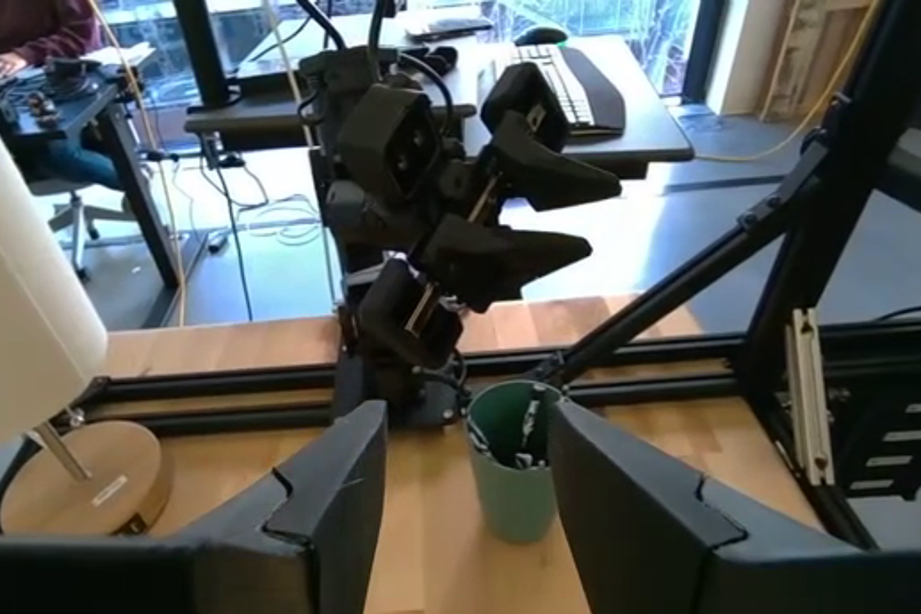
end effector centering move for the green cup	0.06 meters right; 0.20 meters down.
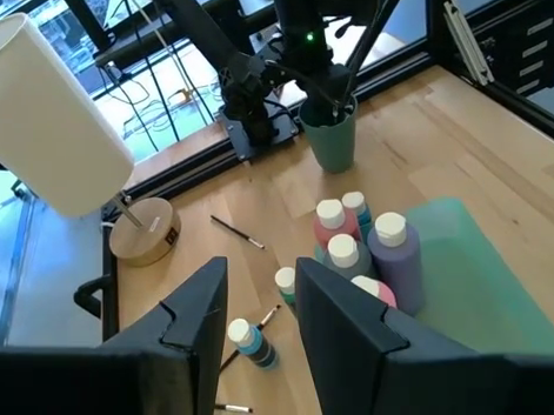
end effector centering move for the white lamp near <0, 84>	0.26 meters left; 0.04 meters up.
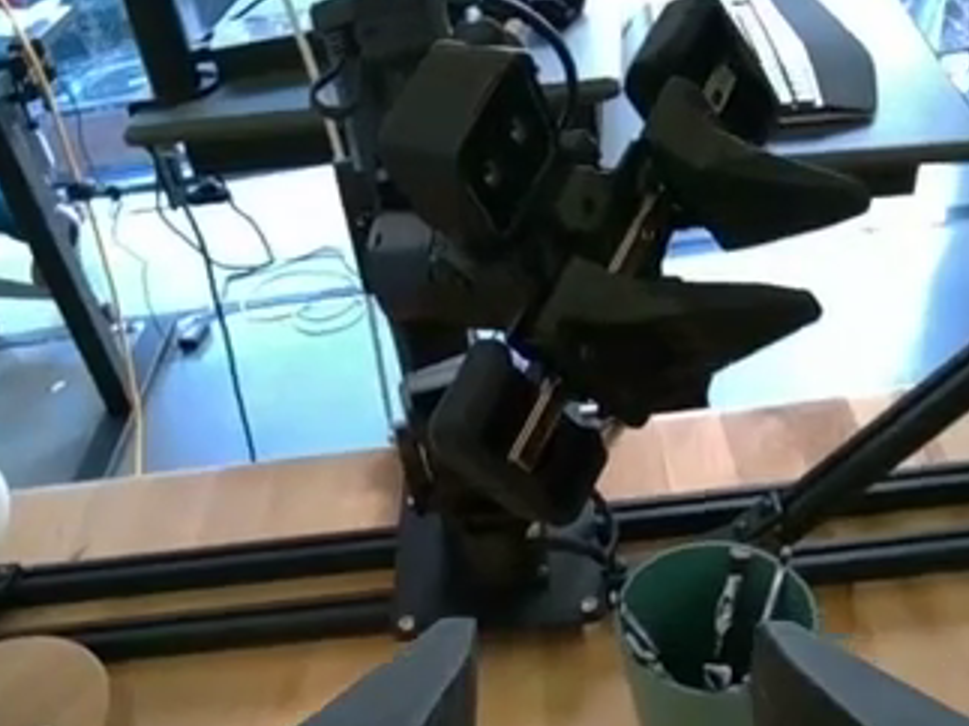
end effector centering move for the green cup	0.06 meters right; 0.18 meters down.
